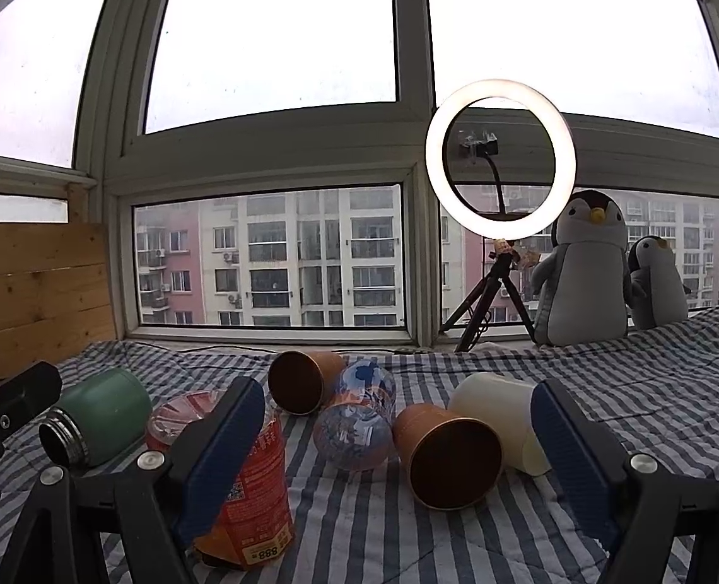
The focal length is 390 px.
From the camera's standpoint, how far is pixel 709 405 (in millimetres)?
288

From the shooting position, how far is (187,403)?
0.731 feet

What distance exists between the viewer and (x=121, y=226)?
2.560ft

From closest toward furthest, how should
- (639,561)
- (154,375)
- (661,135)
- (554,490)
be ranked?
1. (639,561)
2. (554,490)
3. (154,375)
4. (661,135)

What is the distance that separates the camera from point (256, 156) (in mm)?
698

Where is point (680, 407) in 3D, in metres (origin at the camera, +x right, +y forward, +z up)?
(0.349, 0.309, -0.134)

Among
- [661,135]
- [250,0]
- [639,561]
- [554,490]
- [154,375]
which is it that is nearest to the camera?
[639,561]

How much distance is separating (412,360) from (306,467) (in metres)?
0.293

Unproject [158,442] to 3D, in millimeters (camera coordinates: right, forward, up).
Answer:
(-109, 178, -80)

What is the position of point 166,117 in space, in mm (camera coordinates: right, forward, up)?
(-443, 734, 381)

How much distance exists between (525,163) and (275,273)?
529mm

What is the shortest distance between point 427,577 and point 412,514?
64 mm

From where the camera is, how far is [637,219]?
2.225 ft

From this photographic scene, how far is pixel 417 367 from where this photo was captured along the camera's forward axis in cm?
54.6

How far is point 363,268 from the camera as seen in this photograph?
76.5 cm

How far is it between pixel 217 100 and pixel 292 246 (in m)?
0.359

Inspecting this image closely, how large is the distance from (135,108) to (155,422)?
0.826m

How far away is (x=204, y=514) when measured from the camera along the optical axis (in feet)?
0.237

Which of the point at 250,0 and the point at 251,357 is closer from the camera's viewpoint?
the point at 251,357

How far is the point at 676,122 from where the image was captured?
63.1cm

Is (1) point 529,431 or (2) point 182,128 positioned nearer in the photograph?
(1) point 529,431

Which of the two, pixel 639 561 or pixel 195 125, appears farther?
pixel 195 125

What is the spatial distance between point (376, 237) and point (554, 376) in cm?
42.6
